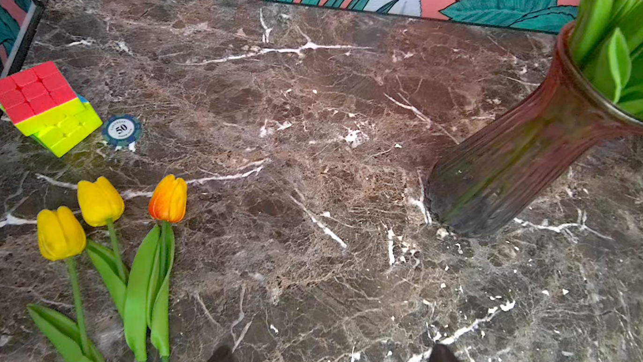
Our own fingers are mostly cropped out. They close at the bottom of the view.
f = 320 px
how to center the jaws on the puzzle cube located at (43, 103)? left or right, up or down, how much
Roughly 27.1 centimetres to the left and 1.5 centimetres up.

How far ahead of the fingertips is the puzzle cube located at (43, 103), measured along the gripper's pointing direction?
The puzzle cube located at (43, 103) is 23.6 centimetres ahead.

